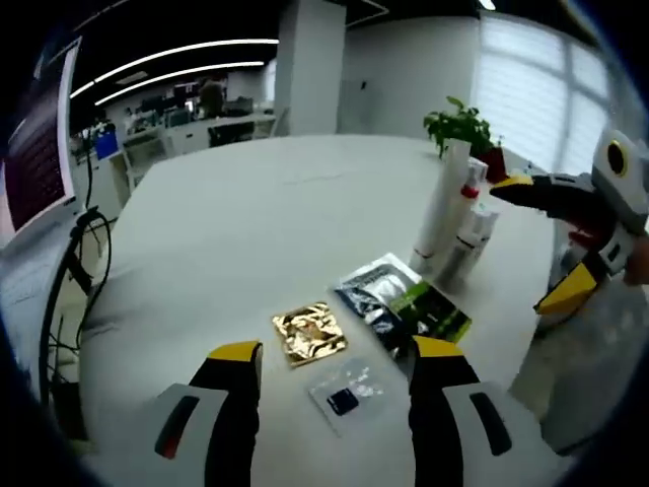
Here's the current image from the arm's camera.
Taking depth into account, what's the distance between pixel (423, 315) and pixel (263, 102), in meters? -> 5.34
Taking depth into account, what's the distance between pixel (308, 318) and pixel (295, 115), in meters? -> 2.87
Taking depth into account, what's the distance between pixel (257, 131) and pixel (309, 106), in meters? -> 0.84
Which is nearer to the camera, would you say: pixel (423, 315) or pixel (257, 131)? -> pixel (423, 315)
